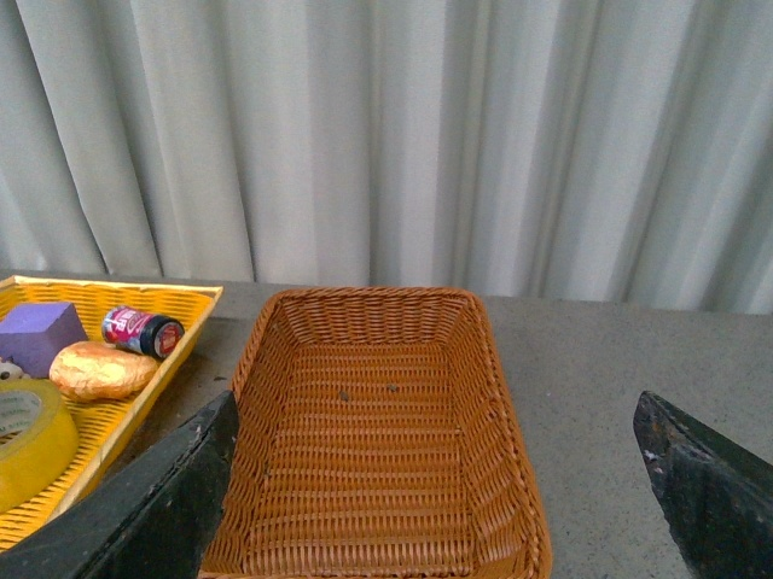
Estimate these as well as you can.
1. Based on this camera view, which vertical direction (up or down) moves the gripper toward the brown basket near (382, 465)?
down
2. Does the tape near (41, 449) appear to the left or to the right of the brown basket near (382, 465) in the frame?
left
